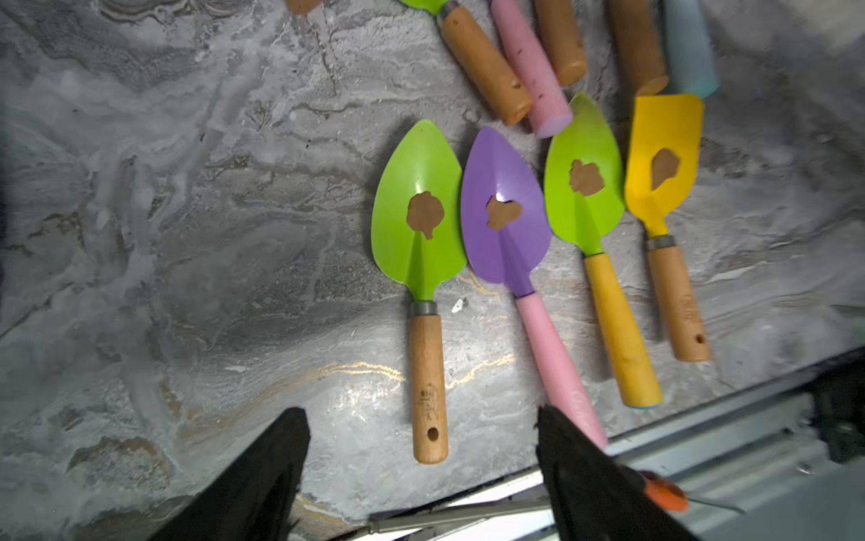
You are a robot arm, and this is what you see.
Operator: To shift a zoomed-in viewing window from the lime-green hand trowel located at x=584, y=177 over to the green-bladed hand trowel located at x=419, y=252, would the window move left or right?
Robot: Left
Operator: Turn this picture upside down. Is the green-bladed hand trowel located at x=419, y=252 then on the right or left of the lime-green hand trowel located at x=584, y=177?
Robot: Right
